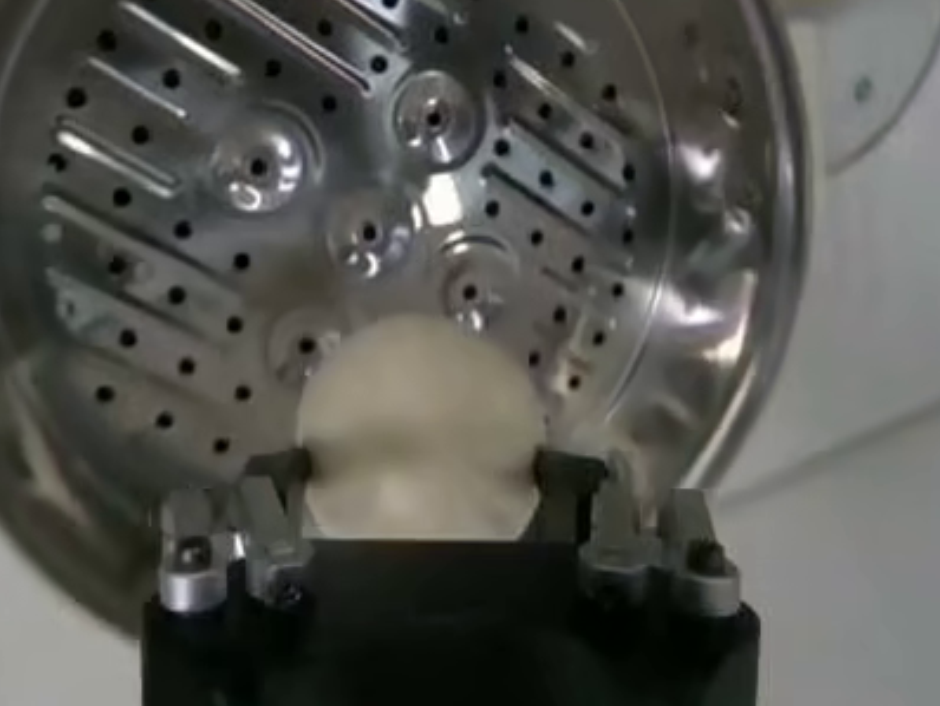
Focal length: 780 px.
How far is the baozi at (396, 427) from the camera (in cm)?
23.9
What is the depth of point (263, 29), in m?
0.28
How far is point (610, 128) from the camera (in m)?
0.33
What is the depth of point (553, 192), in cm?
32.3
